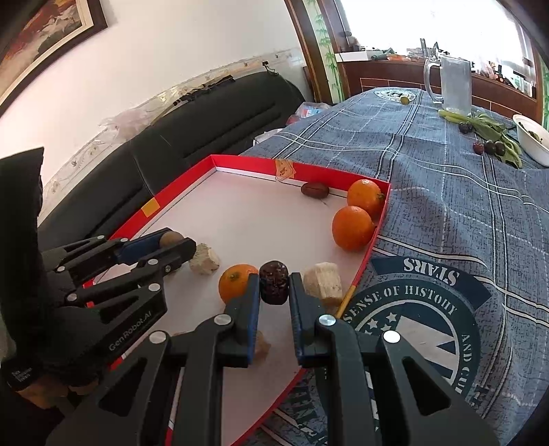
[request] Which of these is closer to the viewer: the point at column 333, row 201 or the point at column 256, row 301? Format: JSON
[reply] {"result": "point at column 256, row 301"}
[request] Under 300 mm from the camera, the point at column 260, row 260? Format: JSON
[reply] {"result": true}
[request] is the point at column 321, row 175 behind the point at column 188, row 126 depth-wise
Format: JSON
[reply] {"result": false}
[request] The point at column 329, row 187: more than 97 mm from the lens or not? Format: JSON
[reply] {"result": true}
[request] I'd like to know the distance between the point at column 256, row 301 and the point at column 333, row 201. (Unit: millimetres) Format: JSON
[reply] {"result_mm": 144}
[request] the depth at the point at column 290, row 138, in millimetres? Format: JSON
[reply] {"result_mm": 344}
